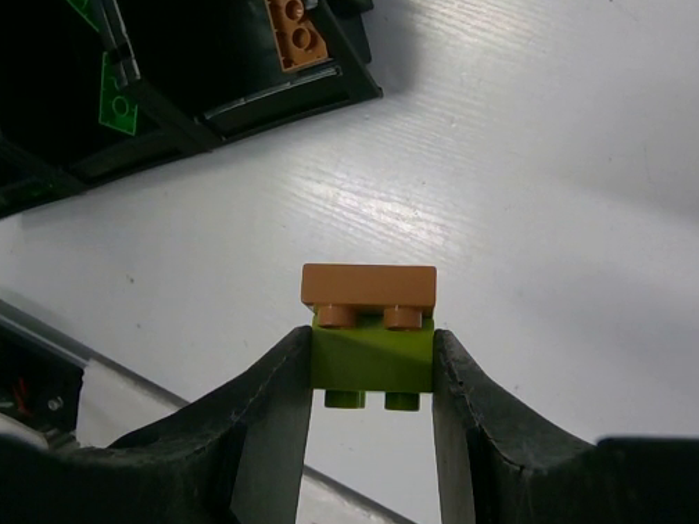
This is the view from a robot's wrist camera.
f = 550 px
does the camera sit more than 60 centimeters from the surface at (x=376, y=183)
nope
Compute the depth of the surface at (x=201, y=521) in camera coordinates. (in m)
The surface at (x=201, y=521) sits about 0.064 meters away.
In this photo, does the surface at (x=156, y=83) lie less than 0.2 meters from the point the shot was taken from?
nope
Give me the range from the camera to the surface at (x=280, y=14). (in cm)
32.8 centimeters or so.
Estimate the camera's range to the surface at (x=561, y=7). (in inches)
Somewhere near 10.8 inches.
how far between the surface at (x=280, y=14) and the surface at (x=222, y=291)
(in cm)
approx 19.7 centimeters
